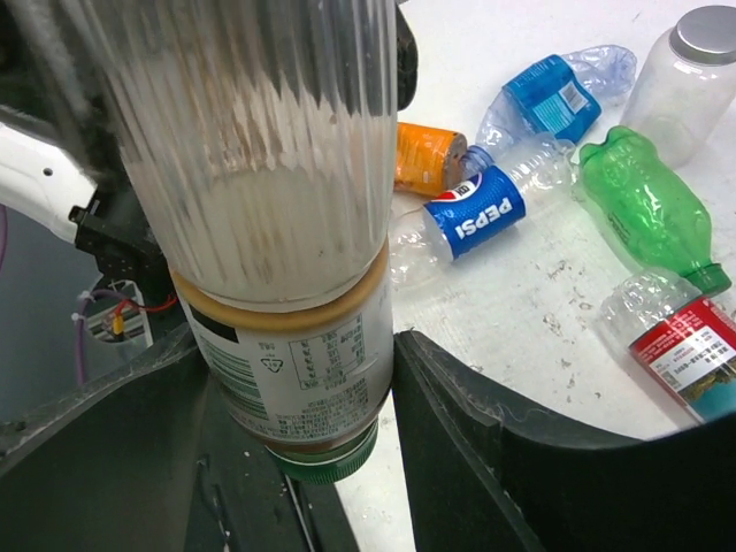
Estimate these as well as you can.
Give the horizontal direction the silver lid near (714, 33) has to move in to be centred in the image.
left
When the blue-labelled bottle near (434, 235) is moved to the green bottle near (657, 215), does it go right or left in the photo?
right
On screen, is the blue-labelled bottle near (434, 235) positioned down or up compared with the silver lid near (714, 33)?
down
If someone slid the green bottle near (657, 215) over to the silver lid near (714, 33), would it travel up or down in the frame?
up
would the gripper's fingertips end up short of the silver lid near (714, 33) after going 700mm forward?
no
